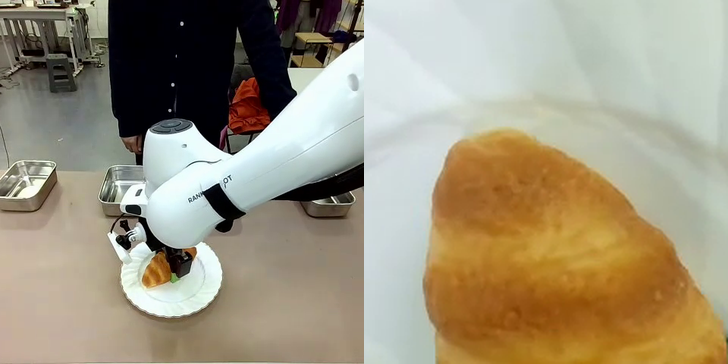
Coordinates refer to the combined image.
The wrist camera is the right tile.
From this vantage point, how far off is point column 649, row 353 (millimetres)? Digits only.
92
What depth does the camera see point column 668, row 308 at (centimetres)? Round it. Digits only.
10
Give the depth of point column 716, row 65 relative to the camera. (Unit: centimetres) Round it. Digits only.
10
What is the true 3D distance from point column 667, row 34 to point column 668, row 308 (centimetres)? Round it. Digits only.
5
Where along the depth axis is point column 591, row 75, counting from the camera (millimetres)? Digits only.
101
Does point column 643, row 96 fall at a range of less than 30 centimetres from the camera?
Yes.
